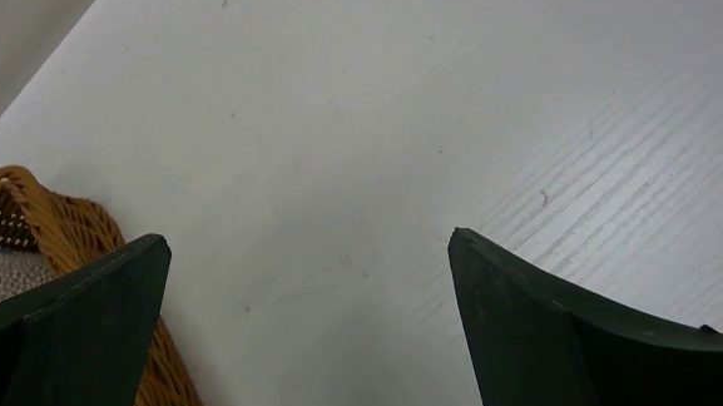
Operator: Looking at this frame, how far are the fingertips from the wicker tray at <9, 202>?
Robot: 25.4 centimetres
